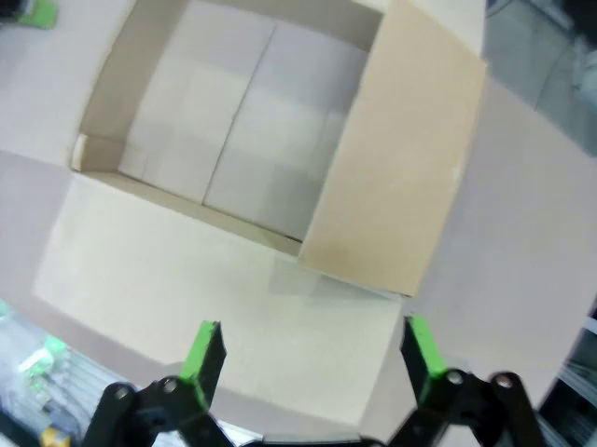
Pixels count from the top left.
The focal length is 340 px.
The open box @ x=243, y=122 is at a depth of 37.3 cm.
The distance between the lens and the point at x=296, y=145 is 37.8 cm.
When the point at x=465, y=117 and the point at x=519, y=267 are compared by distance to the camera, the closer is the point at x=465, y=117.
Comparing how far the point at x=277, y=408 and the point at x=298, y=147 are from the camera, the nearer is the point at x=277, y=408.
By my estimate, the point at x=416, y=313 is 41.1 cm from the camera.
Taking depth into account, the open box @ x=243, y=122 and the point at x=296, y=145 are 6.7 cm apart.
The real-world distance between the point at x=277, y=408 and the point at x=465, y=117 is approximately 31.2 cm.
